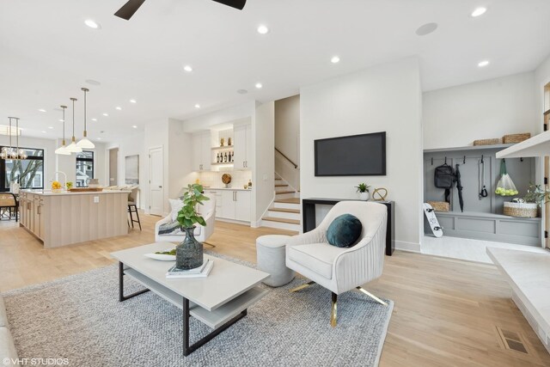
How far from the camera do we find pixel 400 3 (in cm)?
242

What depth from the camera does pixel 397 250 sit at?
3.66 metres

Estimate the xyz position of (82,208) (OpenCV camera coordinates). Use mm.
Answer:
(-3452, 446, 4168)

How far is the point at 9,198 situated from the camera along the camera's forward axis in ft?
20.7

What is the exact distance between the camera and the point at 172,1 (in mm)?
2404

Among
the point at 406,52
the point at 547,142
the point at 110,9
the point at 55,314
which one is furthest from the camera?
the point at 406,52

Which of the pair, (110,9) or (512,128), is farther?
(512,128)

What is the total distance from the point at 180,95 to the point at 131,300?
4.33m

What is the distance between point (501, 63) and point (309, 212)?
3816mm

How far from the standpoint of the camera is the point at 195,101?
558 centimetres

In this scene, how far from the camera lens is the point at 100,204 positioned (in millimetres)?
4398

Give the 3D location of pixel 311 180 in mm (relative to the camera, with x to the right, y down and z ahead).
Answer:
(714, -67, 4551)

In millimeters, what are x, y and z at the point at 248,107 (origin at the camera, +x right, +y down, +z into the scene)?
(-633, -1825, 5621)

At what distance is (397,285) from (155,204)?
6991 mm

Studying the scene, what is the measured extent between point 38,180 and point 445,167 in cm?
1373

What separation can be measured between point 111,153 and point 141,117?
546cm

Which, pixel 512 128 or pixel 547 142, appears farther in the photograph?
pixel 512 128

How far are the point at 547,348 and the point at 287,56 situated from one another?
393 centimetres

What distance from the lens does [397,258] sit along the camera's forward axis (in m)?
3.30

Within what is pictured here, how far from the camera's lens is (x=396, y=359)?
146 cm

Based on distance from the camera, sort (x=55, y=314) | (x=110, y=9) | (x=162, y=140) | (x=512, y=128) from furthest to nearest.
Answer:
(x=162, y=140), (x=512, y=128), (x=110, y=9), (x=55, y=314)

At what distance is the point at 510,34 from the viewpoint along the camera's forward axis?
2914mm

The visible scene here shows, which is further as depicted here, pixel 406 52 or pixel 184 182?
pixel 184 182
